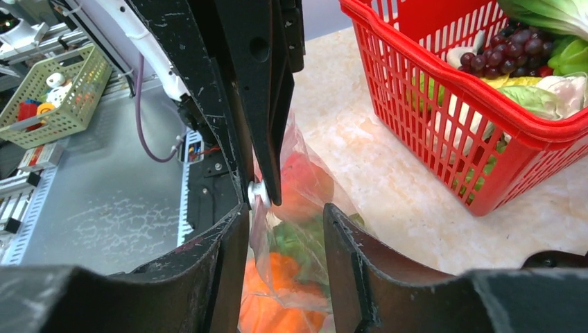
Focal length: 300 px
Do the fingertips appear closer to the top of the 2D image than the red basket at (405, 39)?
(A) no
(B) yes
A
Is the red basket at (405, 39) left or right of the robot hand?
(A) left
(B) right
B
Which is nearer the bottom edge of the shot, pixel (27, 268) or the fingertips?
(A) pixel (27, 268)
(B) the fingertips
A
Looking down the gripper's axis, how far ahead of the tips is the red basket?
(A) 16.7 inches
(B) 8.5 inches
B
